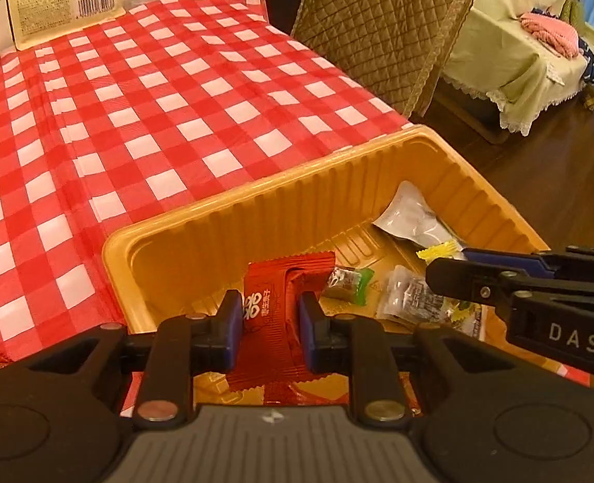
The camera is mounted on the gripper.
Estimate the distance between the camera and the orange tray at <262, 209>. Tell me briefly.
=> Looks like 0.249 m.
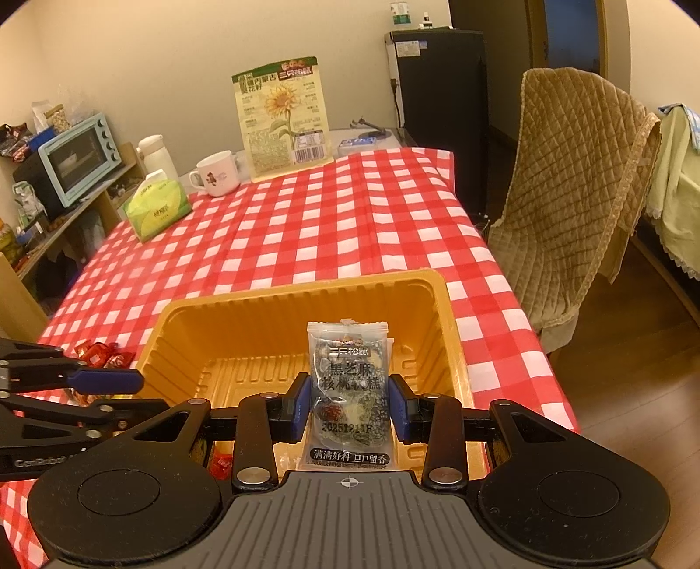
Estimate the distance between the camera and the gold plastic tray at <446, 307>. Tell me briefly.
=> Looks like 0.239 m.
